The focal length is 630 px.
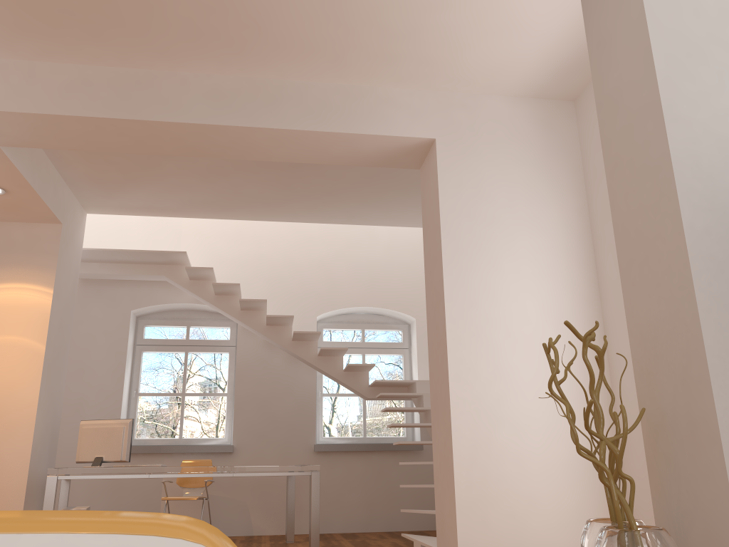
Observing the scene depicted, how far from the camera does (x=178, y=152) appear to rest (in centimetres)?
474

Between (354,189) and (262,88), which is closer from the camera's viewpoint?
(262,88)

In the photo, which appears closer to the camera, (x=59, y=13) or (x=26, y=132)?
(x=59, y=13)

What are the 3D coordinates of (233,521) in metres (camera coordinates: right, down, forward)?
(-1.50, 2.84, 7.26)

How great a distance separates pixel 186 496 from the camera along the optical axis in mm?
6792

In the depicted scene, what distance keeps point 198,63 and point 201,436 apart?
258 inches

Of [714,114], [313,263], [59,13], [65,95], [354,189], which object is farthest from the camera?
[313,263]

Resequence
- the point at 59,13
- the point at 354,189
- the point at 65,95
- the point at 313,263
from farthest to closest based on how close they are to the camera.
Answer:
the point at 313,263 > the point at 354,189 > the point at 65,95 > the point at 59,13

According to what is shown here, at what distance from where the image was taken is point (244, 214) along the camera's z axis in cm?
691

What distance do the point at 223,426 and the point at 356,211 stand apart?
451 cm

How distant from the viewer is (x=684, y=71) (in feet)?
6.44

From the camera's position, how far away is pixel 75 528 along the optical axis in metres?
0.40

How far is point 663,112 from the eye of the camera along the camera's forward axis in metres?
1.90

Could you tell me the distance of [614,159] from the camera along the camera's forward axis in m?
2.17

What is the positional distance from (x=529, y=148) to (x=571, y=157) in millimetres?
329

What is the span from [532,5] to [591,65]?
1753mm

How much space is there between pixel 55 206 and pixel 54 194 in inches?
4.6

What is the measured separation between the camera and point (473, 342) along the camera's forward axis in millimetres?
4176

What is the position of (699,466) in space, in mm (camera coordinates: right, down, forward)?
(900, 517, 1696)

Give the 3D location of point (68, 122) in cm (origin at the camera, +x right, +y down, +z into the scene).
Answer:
(-202, -103, 431)

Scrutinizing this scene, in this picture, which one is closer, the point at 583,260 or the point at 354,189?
the point at 583,260

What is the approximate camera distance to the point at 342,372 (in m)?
7.28

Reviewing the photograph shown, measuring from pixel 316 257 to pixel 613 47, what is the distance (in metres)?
6.37
